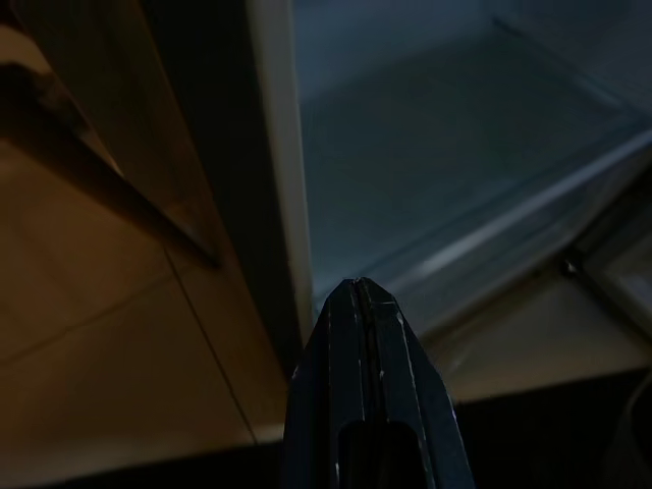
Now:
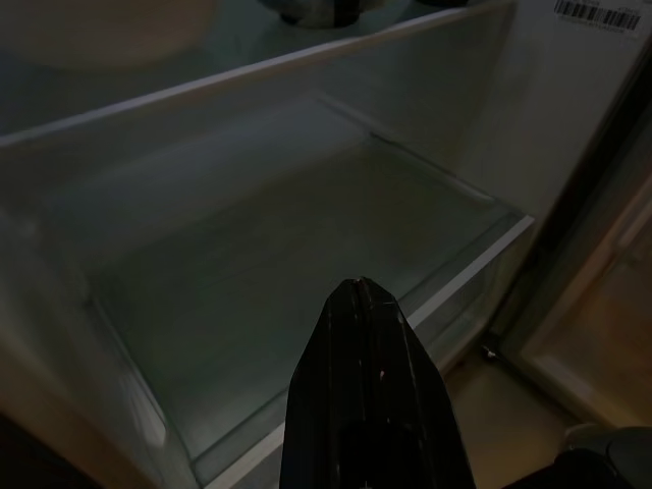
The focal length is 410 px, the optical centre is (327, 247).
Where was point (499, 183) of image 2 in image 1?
[634, 88]
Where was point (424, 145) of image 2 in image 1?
[555, 38]
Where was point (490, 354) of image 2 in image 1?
[571, 268]
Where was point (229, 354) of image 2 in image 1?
[342, 220]
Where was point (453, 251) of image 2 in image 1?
[567, 154]
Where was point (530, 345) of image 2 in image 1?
[617, 264]
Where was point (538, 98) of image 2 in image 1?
out of view
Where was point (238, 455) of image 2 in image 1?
hidden
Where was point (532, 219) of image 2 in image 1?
out of view
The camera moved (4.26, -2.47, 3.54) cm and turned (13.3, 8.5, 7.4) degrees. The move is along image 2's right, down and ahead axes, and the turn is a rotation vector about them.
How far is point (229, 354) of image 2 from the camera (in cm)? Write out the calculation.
Match in image 1: (342, 220)
Lens distortion: small
Without the rotation = (342, 220) rotated by (-13.3, -8.5, -7.4) degrees = (283, 318)
Disparity in x = 283 - 229 = 54 px
Pixels from centre = 283 - 327 = -44 px
Depth = (focal length * move right - pixels from centre * move ahead) / disparity = (410 * 4.26 - (-44) * 3.54) / 54 = (1746.6 - (-155.76)) / 54 = 1902.36 / 54 = 35.2 cm
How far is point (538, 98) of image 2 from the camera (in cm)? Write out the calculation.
Match in image 1: out of view, so can't triangulate
Estimated depth ≈ 41.3 cm
